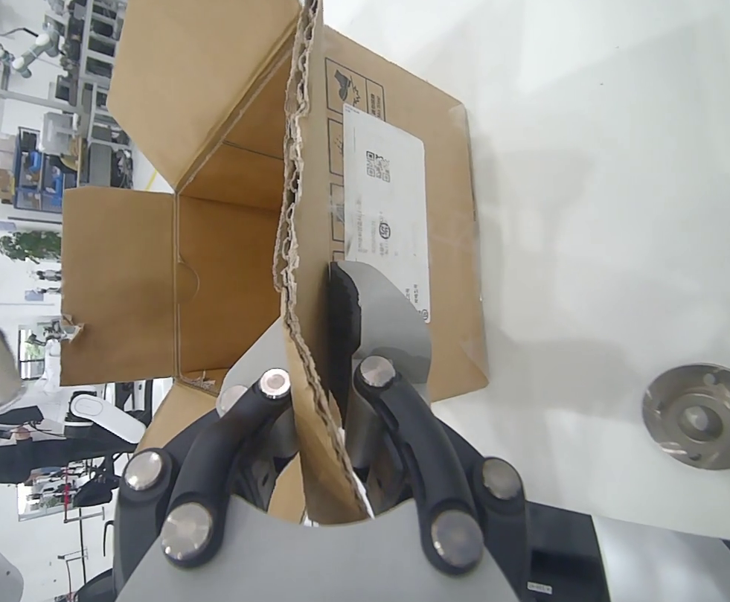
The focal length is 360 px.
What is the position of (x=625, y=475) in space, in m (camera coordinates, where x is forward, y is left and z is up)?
(0.227, -0.161, -0.108)

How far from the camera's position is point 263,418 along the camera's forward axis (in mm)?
78

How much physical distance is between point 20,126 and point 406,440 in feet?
21.260

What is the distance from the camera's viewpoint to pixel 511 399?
281mm

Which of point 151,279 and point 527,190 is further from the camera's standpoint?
point 151,279

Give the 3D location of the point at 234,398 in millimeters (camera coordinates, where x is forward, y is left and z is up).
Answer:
(83, 32, -23)

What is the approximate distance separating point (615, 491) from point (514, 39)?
0.325 m

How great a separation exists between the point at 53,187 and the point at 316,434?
6.374m

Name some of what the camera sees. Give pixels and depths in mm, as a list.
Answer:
- round metal disc (703, 427): 192 mm

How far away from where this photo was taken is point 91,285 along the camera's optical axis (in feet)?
1.155

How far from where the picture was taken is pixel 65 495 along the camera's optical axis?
160.61 inches

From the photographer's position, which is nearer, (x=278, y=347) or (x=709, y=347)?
(x=278, y=347)

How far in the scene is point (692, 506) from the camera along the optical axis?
0.202 meters

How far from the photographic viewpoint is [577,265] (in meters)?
0.246

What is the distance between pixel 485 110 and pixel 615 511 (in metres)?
0.299

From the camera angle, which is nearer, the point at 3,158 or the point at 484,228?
the point at 484,228

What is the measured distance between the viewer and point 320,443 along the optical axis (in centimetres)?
8.5

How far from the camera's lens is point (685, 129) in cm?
20.0
